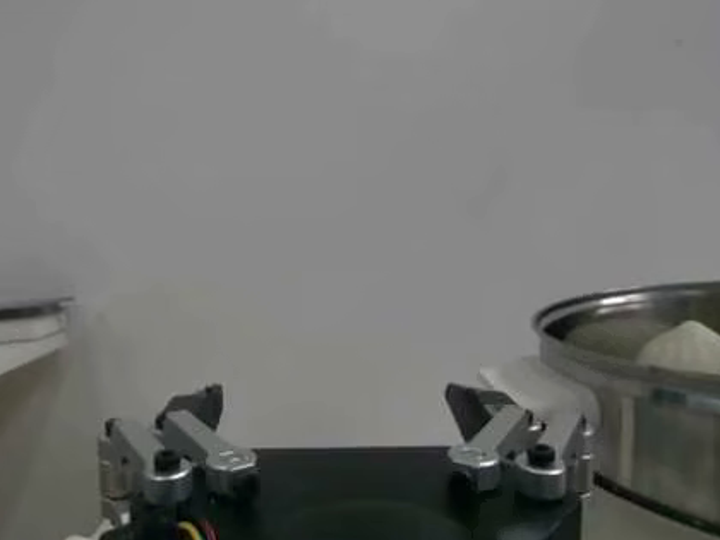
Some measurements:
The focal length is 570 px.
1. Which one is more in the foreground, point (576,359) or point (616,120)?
Point (576,359).
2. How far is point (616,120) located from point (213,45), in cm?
Roughly 47.7 centimetres.
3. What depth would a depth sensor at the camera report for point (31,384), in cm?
Roughly 66.4 centimetres.
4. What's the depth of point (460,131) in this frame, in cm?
Roughly 67.5 centimetres.
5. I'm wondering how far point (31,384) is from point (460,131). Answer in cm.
Roughly 60.6 centimetres.
